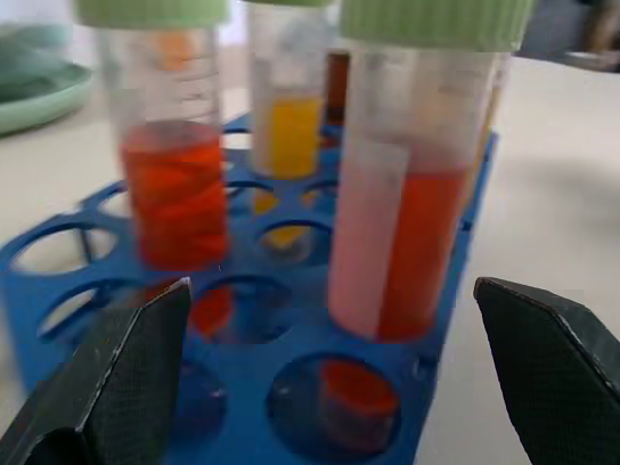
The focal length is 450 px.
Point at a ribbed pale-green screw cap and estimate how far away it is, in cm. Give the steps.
Location: (449, 14)
Edge pixels: (342, 15), (529, 15)
Span in the image = 529 - 342 = 187 px
Physical span ≈ 3.4 cm
Depth = focal length · physical span / span in the image = 450 · 3.4 / 187 = 8.2 cm
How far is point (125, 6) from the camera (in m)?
0.090
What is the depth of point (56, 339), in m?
0.131
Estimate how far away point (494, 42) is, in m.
0.079
